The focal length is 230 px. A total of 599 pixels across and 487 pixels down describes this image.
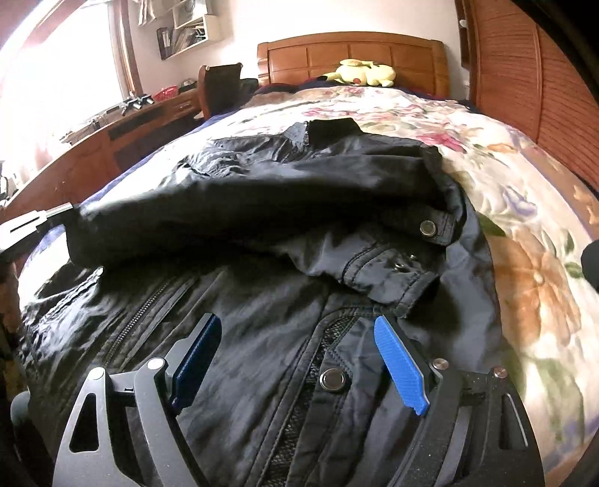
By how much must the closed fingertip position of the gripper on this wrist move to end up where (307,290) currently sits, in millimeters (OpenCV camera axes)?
(6, -14, 38)

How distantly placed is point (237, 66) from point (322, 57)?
24.25 inches

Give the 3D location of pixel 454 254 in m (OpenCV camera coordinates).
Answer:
(0.117, -0.003, 0.147)

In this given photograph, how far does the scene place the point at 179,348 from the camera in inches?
3.09

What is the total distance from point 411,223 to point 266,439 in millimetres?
184

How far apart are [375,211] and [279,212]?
0.271 ft

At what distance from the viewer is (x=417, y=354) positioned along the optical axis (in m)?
0.075

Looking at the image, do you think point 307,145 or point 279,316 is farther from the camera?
point 307,145

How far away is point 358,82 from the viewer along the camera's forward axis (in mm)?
1127

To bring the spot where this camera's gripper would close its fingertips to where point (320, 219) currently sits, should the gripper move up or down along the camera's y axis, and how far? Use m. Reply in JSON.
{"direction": "up", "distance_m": 0.070}

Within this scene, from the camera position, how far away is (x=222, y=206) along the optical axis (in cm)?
18.6

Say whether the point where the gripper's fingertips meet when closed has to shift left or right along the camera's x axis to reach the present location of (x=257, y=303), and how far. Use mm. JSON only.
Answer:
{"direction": "left", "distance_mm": 30}

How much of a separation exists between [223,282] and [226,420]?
0.109m

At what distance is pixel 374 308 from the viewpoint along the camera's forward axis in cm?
14.9

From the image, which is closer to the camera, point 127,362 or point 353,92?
point 127,362

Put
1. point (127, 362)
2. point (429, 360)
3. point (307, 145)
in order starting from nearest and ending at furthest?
point (429, 360)
point (127, 362)
point (307, 145)

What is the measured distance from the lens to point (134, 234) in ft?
0.604

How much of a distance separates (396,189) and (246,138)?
1.307 feet

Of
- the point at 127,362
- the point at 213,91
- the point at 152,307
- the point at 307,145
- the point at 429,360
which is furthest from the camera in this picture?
the point at 213,91

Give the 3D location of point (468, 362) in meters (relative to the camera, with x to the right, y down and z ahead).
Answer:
(0.093, 0.057, 0.094)

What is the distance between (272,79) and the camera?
1402 mm

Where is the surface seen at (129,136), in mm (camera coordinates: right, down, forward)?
(-1001, -722, 975)

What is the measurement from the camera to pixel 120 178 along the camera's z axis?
0.584 meters

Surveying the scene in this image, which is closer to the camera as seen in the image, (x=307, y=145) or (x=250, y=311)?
(x=250, y=311)

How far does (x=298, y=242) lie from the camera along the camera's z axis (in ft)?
0.614

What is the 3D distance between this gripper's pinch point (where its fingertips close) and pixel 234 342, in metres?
0.049

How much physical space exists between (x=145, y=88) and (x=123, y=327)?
2.086 meters
